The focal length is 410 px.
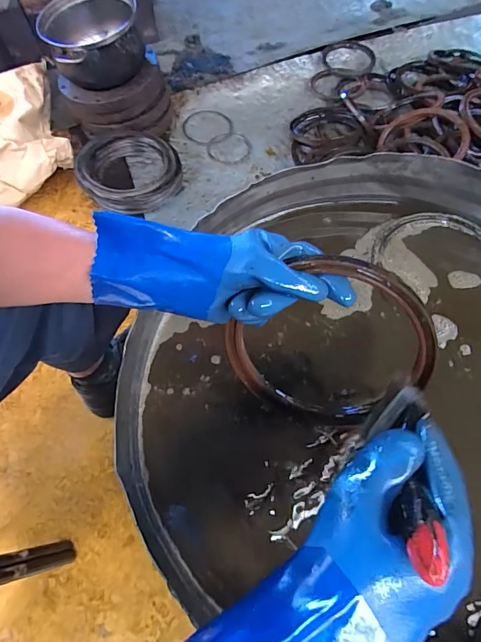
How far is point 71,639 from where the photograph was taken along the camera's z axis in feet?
2.10

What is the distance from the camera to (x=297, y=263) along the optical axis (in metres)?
0.35

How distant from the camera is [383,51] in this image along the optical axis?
3.788ft

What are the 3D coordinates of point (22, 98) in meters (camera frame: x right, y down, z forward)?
(-0.497, -0.509, 0.886)

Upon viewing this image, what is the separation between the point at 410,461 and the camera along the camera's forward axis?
0.28 m

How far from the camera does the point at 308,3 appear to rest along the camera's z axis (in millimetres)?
1331

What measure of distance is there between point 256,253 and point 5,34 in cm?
122.9

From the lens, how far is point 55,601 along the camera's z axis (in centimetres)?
66.0

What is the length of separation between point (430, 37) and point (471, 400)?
48.40 inches

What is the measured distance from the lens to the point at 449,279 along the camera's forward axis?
0.54m

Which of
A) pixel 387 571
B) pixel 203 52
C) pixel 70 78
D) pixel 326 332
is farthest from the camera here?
pixel 203 52

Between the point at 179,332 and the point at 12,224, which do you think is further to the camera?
the point at 179,332

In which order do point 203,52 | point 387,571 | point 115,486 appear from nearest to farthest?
point 387,571, point 115,486, point 203,52

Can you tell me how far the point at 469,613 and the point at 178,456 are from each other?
0.983 ft

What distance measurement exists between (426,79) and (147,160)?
2.612ft

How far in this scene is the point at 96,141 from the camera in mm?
910

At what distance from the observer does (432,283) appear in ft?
1.76

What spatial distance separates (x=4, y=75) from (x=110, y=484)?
920mm

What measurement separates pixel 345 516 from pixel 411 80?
123.5 centimetres

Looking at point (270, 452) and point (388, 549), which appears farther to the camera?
point (270, 452)

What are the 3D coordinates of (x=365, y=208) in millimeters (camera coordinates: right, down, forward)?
(181, -166, 596)

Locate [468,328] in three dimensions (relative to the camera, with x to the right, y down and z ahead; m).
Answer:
(0.275, 0.007, 0.511)

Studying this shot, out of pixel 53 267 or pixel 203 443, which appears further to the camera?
pixel 203 443
